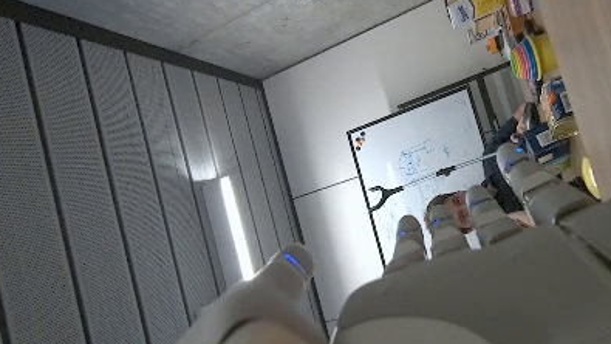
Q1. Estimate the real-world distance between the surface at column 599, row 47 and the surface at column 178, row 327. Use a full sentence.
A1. Measured point to point, the surface at column 599, row 47 and the surface at column 178, row 327 are 1.769m apart.

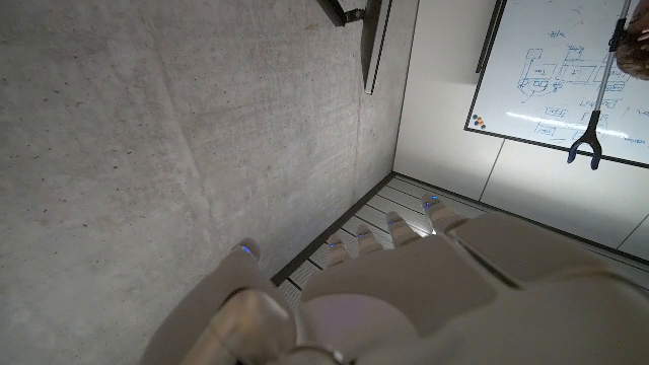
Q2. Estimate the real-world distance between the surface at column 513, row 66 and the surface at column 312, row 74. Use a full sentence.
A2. Measured point to point, the surface at column 513, row 66 and the surface at column 312, row 74 are 1.258m apart.

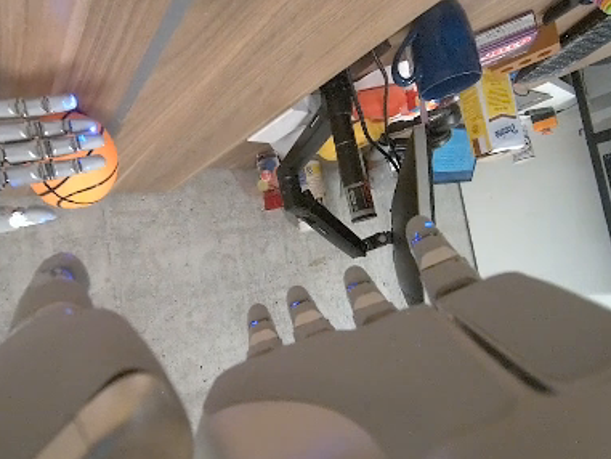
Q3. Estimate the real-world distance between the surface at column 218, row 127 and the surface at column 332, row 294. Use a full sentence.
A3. Measured point to point, the surface at column 218, row 127 and the surface at column 332, row 294 are 0.858m apart.

